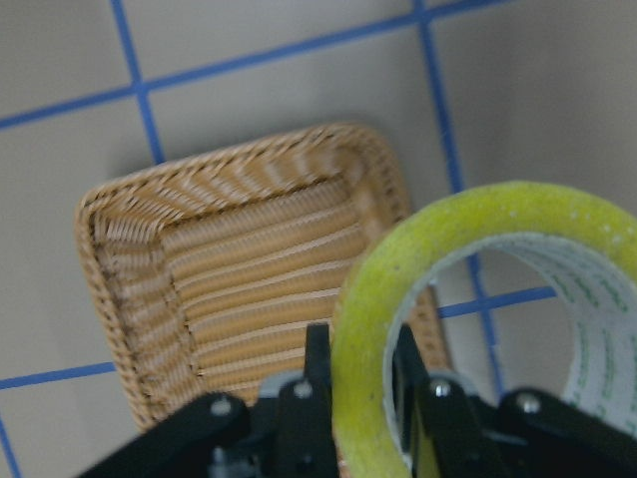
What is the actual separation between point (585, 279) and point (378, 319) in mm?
78

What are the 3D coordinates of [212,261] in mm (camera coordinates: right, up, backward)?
(-93, -20, -410)

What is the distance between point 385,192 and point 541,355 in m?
0.205

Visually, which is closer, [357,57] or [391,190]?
[391,190]

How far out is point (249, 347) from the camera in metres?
0.416

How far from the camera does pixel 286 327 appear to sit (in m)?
0.409

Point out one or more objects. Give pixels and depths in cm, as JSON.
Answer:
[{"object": "tape", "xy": [363, 329], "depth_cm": 13.4}]

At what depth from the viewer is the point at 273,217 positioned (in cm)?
39.8

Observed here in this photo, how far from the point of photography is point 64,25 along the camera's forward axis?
398 millimetres

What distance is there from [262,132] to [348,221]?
10.4 cm

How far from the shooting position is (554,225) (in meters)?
0.135

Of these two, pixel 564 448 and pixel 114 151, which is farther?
pixel 114 151

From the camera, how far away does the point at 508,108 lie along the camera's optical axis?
365 mm

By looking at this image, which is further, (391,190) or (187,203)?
(187,203)

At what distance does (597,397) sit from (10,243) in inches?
18.68

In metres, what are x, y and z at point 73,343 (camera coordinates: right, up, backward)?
(-0.232, -0.099, -0.446)

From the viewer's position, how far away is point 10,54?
1.337 feet

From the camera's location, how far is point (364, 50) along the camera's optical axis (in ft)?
1.220
